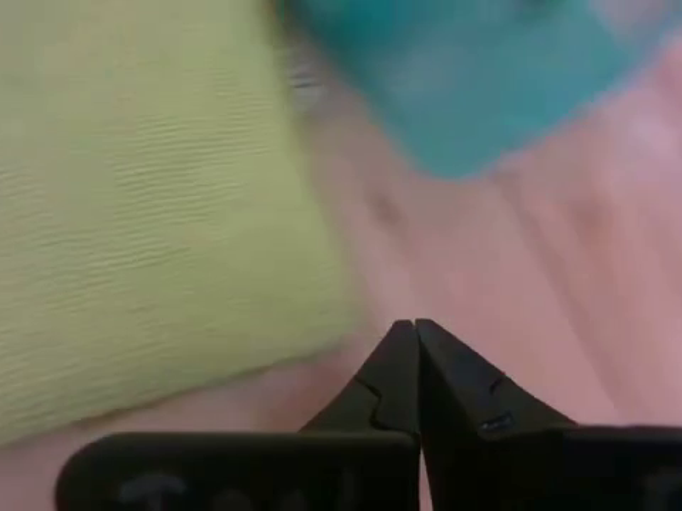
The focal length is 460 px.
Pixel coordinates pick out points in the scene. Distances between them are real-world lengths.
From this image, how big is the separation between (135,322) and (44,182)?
0.146ft

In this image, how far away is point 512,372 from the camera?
0.155m

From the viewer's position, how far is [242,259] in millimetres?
136

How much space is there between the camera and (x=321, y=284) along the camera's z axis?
0.142 m

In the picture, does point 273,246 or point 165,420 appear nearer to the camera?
point 165,420

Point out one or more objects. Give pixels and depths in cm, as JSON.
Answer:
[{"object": "towel", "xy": [94, 213], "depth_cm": 12.7}]

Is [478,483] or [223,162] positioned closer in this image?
[478,483]

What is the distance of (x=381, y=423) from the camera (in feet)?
0.197

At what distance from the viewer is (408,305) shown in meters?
0.149

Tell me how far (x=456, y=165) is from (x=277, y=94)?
71mm

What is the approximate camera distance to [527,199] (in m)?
0.183

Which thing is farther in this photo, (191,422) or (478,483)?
(191,422)

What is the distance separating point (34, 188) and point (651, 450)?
14.1 cm

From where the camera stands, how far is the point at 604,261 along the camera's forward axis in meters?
0.187

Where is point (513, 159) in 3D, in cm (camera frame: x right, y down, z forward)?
(7.1, -4.0, 18.8)

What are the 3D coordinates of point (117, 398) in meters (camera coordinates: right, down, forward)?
(-0.054, 0.035, 0.114)

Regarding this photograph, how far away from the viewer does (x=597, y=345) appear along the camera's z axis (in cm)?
17.1

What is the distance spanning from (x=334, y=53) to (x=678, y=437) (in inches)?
6.62
